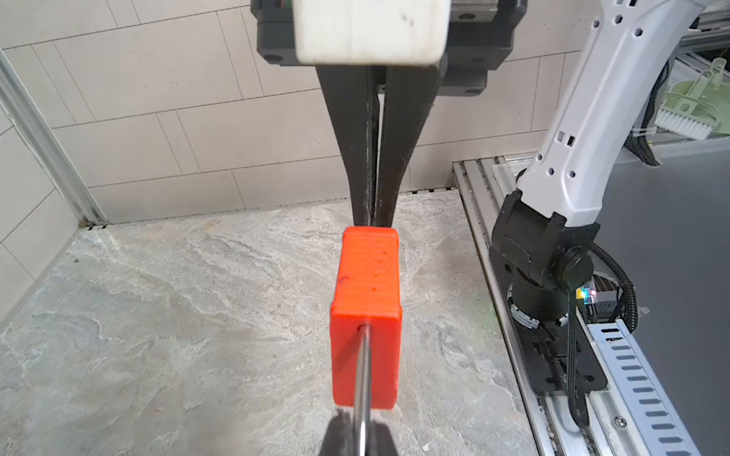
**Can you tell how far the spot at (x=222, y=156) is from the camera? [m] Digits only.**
0.733

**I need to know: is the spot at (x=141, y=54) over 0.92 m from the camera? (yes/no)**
no

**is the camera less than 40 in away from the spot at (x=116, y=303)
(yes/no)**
yes

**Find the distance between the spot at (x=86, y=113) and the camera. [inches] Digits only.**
26.6

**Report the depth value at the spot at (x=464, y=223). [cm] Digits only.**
62.7

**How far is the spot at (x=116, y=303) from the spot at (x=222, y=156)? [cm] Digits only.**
28.8

